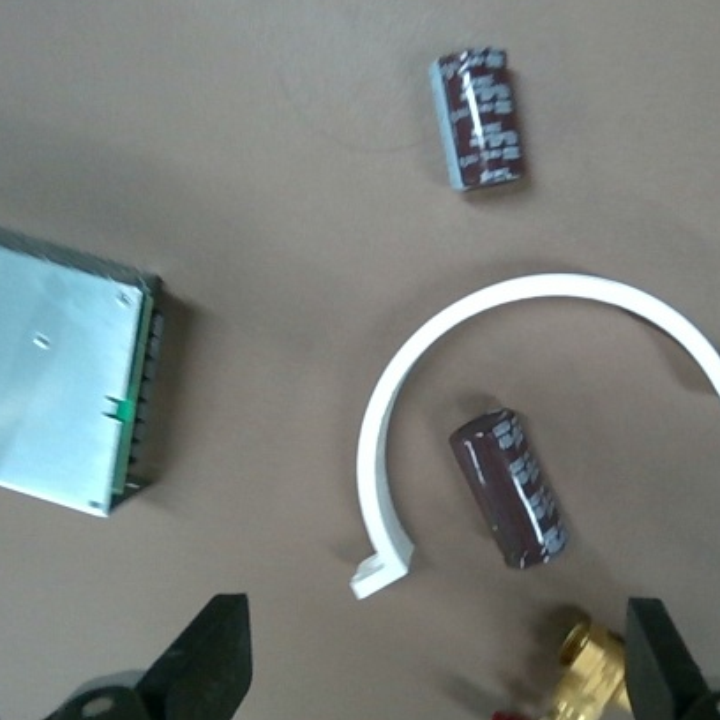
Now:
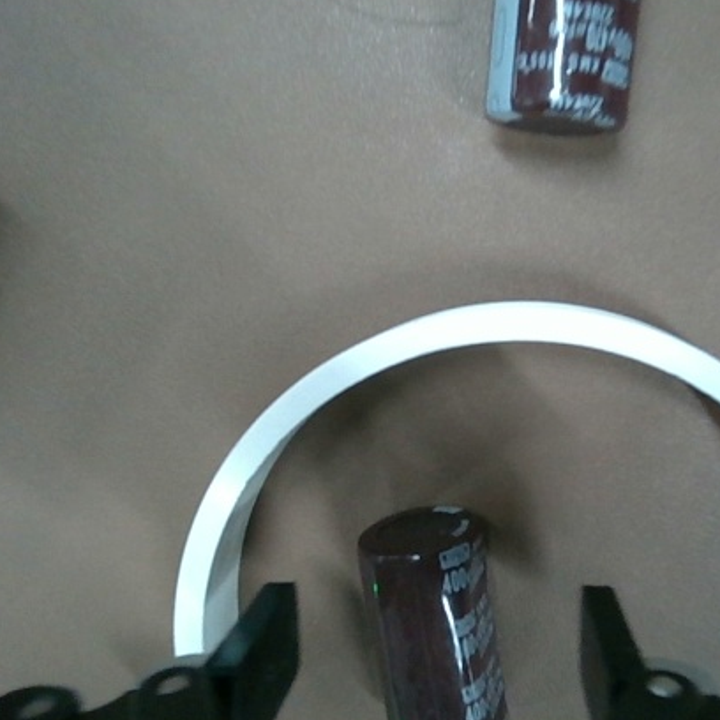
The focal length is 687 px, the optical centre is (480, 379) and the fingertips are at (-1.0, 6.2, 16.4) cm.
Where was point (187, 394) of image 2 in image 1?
[333, 386]
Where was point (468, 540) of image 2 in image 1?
[508, 419]
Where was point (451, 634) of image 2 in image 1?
[510, 472]
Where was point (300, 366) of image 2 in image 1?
[391, 351]
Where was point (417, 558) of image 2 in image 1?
[481, 434]
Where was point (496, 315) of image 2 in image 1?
[492, 292]
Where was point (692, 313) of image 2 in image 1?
[601, 261]
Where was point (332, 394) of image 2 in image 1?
[414, 358]
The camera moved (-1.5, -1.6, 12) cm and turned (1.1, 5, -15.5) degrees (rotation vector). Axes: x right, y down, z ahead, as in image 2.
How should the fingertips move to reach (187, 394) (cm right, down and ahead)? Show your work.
Match in image 1: (333, 386)
Lens distortion: small
Without the rotation = (333, 386) rotated by (-1.1, -5, 15.5) degrees = (272, 351)
Parallax in x = 272 - 187 = 85 px
Pixels from centre = 272 - 480 = -208 px
Depth = (focal length * move right - pixels from centre * move ahead) / parallax = (687 * (-1.5) - (-208) * 12) / 85 = (-1030.5 - (-2496)) / 85 = 1465.5 / 85 = 17.2 cm
Right of the camera = (x - centre x) * depth / focal length = (187 - 480) * 17.2 / 687 = -7.3 cm
Down from the camera = (y - centre y) * depth / focal length = (394 - 379) * 17.2 / 687 = 0.4 cm
From the fingertips = (right, down, depth) - fingertips = (-7.3, 0.4, 17.2) - (-1.0, 6.2, 16.4) = (-6.3, -5.8, 0.8) cm
Between the fingers? no
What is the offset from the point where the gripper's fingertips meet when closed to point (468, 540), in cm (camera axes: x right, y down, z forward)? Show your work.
Match in image 1: (508, 419)
Lens distortion: small
Without the rotation = (508, 419) rotated by (-1.1, -5, 15.5) degrees = (435, 430)
Parallax in y = 430 - 540 = -110 px
Pixels from centre = 430 - 379 = 51 px
Depth = (focal length * move down - pixels from centre * move ahead) / parallax = (687 * (-1.6) - 51 * 12) / (-110) = (-1099.2 - 612) / (-110) = -1711.2 / (-110) = 15.6 cm
Right of the camera = (x - centre x) * depth / focal length = (468 - 480) * 15.6 / 687 = -0.3 cm
Down from the camera = (y - centre y) * depth / focal length = (540 - 379) * 15.6 / 687 = 3.7 cm
From the fingertips = (right, down, depth) - fingertips = (-0.3, 3.7, 15.6) - (-1.0, 6.2, 16.4) = (0.7, -2.5, -0.8) cm
Between the fingers? no
